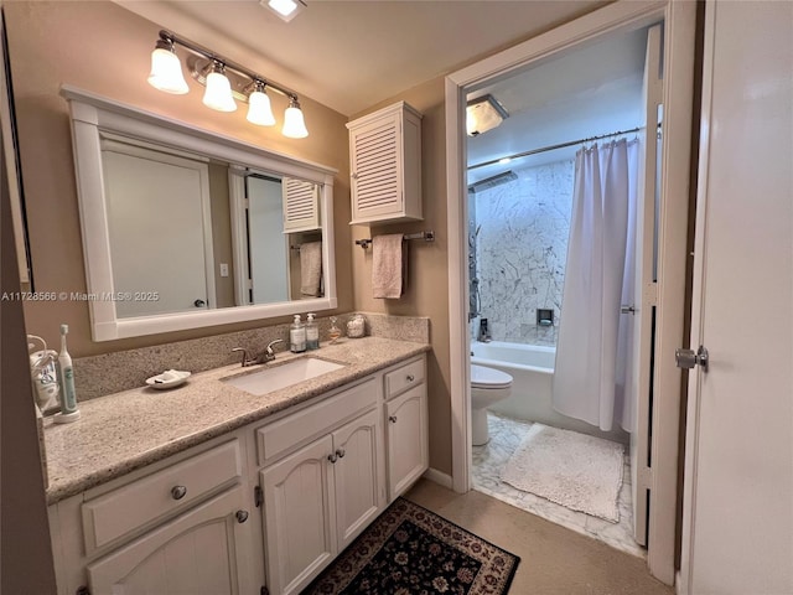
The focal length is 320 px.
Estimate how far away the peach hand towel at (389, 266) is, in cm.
181.8
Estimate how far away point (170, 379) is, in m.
1.162
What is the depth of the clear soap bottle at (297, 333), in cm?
163.8
